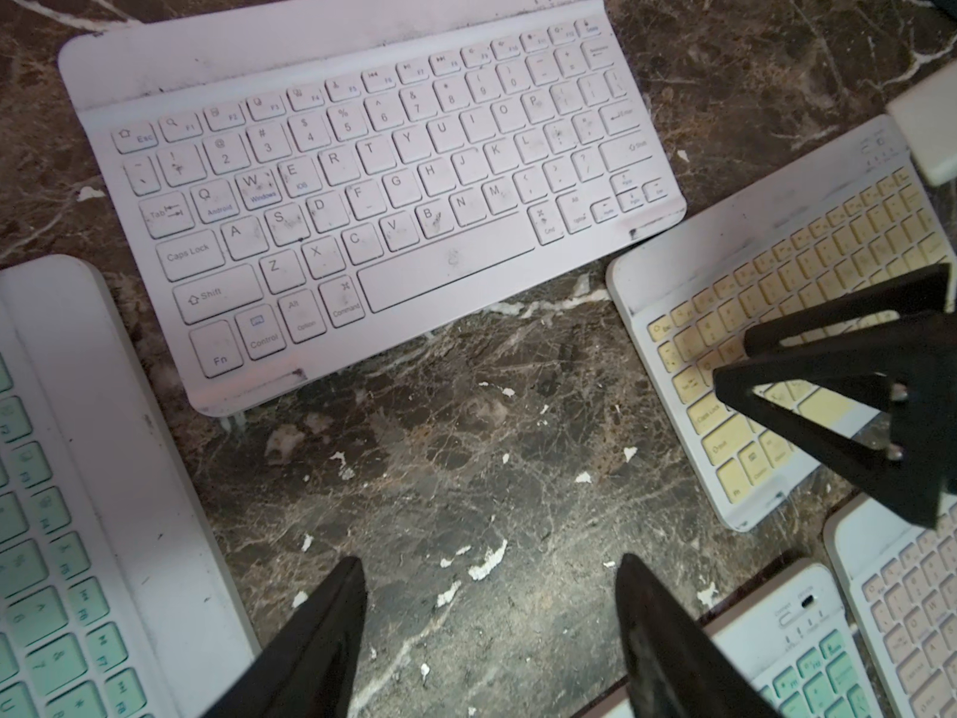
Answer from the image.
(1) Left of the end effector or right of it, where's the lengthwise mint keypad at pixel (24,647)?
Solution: Left, as far as I can tell.
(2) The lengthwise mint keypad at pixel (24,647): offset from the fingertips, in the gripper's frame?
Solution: It's 15.7 cm to the left, 5.8 cm down and 1.7 cm forward in the gripper's frame.
